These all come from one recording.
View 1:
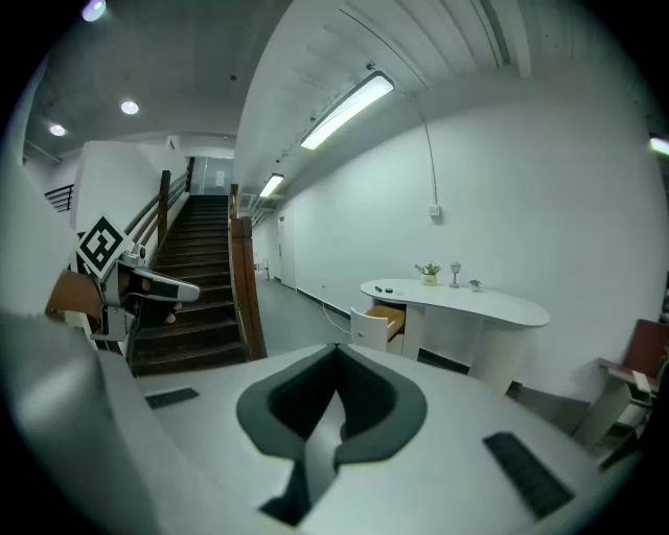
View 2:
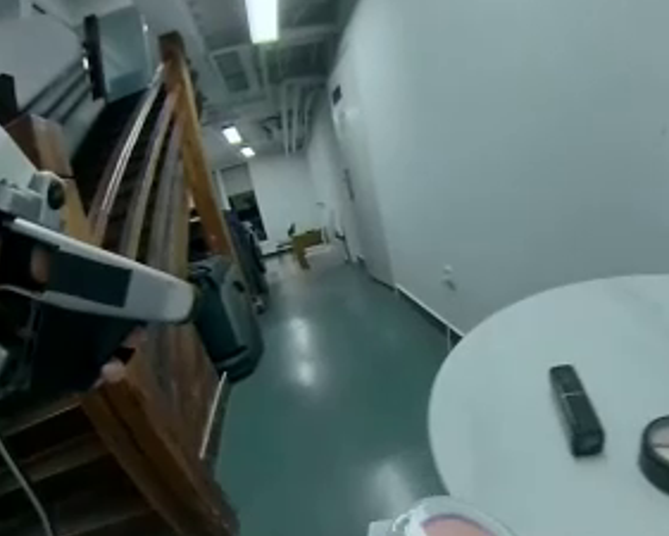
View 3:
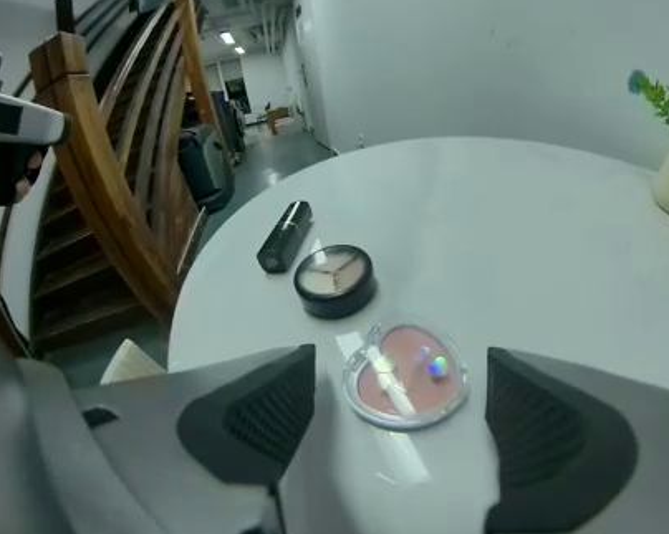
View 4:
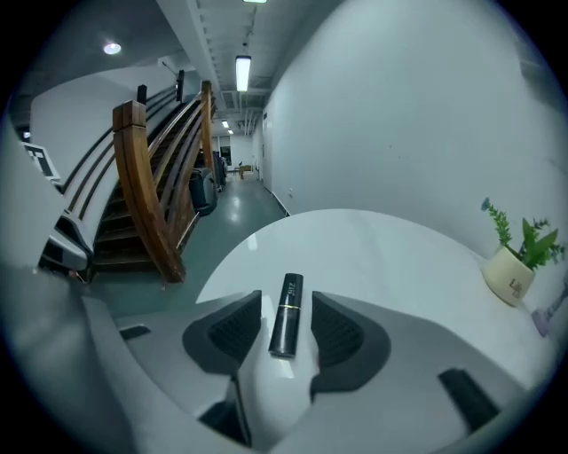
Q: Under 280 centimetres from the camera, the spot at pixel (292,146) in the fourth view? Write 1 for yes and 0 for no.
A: 1
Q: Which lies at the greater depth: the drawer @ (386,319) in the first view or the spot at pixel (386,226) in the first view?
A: The spot at pixel (386,226) in the first view
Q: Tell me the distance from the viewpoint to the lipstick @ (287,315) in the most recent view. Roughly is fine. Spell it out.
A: Ten centimetres
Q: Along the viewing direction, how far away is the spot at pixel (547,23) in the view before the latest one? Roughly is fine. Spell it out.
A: Twenty-three centimetres
